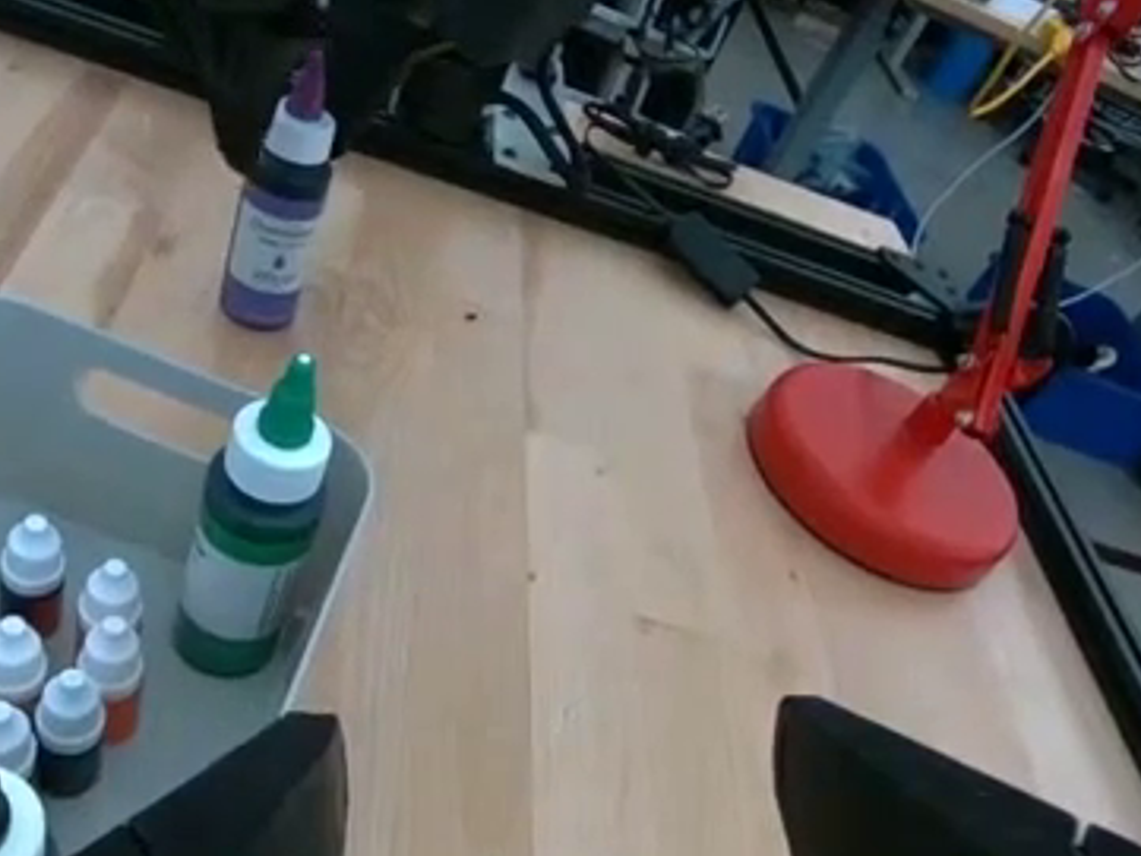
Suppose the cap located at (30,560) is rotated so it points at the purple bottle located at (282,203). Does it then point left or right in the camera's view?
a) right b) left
a
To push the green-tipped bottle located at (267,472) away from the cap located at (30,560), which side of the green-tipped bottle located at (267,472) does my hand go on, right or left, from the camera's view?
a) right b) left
b
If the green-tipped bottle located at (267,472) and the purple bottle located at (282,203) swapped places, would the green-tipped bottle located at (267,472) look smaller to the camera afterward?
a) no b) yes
b
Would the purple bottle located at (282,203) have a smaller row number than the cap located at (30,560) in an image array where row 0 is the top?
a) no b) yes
b
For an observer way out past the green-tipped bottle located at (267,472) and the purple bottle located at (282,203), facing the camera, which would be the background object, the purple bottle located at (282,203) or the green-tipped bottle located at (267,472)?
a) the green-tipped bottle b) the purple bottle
a
